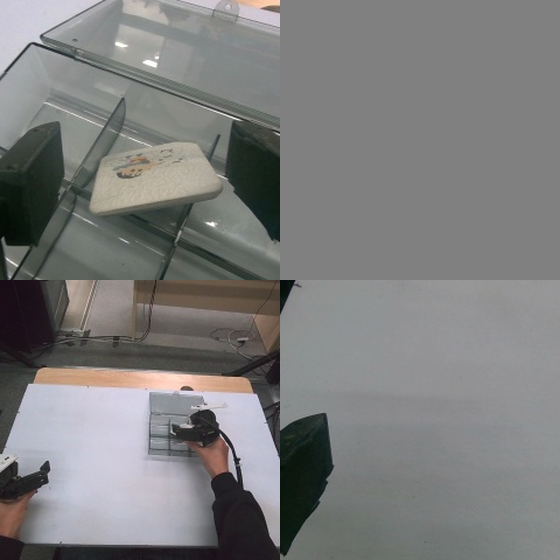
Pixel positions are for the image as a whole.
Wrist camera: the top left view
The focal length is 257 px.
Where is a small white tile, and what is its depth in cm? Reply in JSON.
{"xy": [154, 179], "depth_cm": 11.8}
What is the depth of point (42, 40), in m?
0.154
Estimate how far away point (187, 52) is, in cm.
20.4
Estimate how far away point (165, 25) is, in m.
0.220
